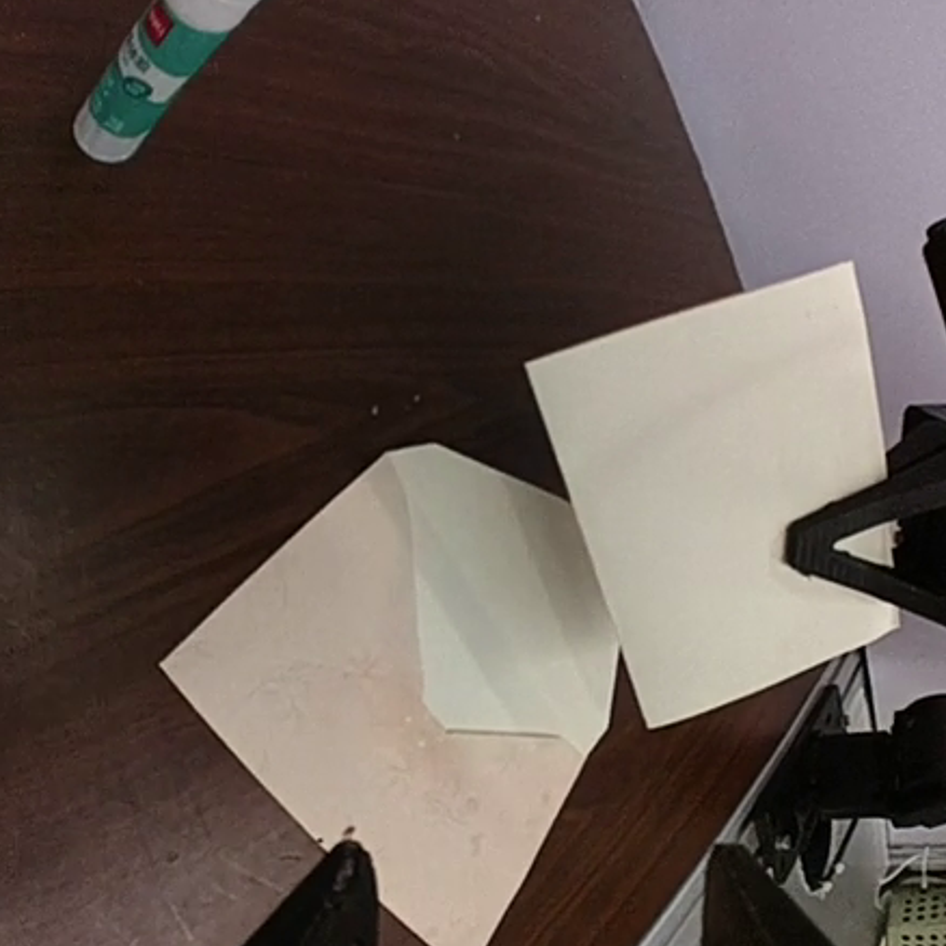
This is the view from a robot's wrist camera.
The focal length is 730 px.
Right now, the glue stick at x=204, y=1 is 19.5 centimeters from the gripper tips.
